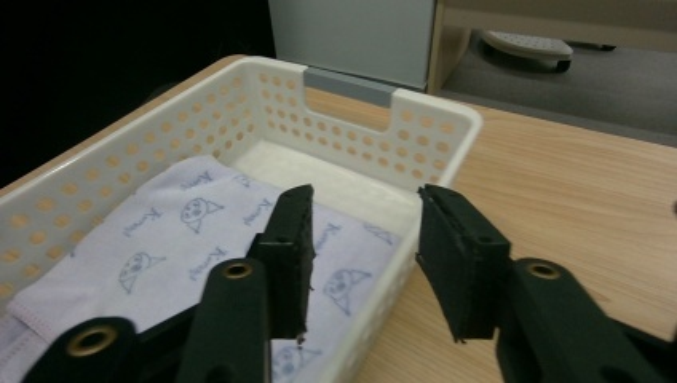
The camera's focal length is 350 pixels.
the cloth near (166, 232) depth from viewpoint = 9 inches
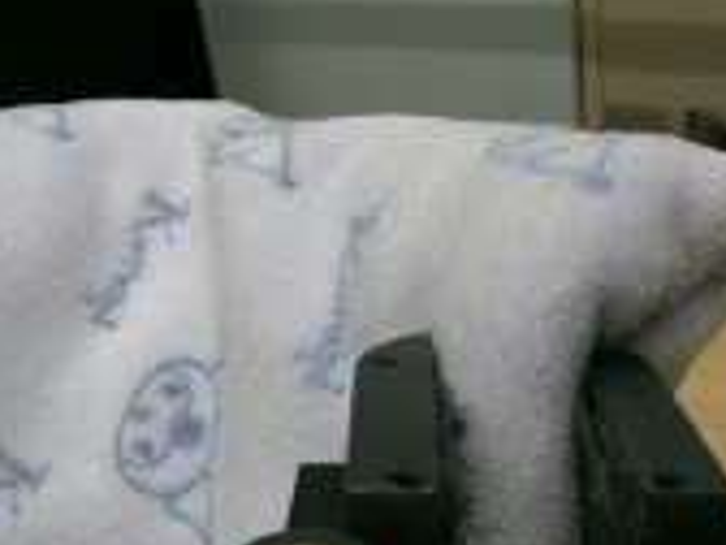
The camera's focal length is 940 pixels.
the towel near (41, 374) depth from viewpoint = 5 inches
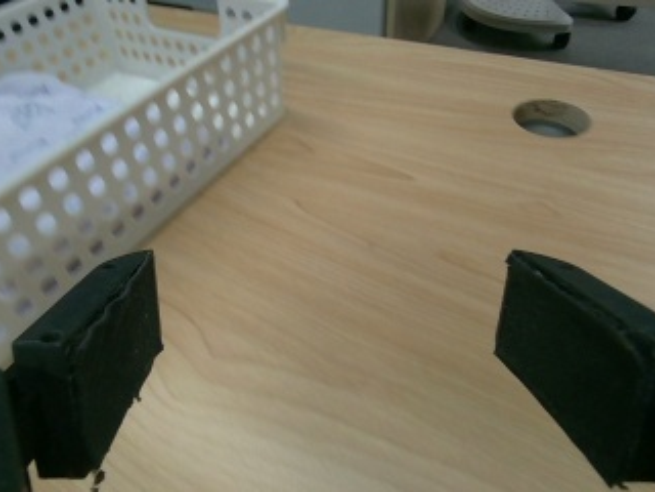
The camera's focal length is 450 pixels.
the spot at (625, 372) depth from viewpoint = 3 inches
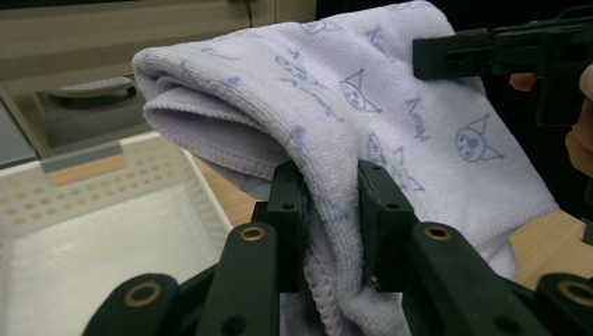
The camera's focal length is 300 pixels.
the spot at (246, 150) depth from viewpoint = 4 inches
